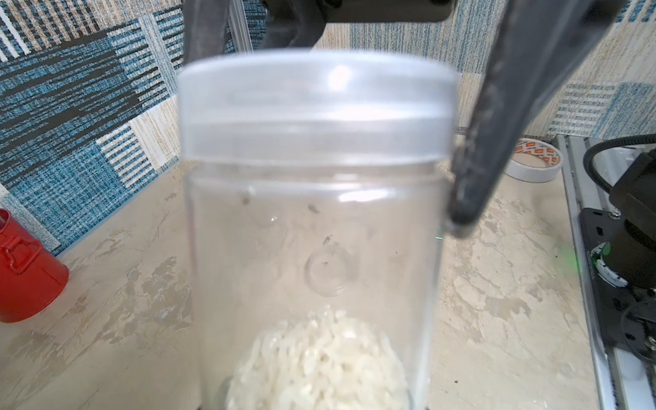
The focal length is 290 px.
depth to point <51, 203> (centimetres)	46.1
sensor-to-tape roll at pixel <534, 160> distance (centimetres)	51.4
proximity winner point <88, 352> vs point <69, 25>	point <88, 352>
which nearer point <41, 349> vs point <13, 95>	point <41, 349>
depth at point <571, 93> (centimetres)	54.3
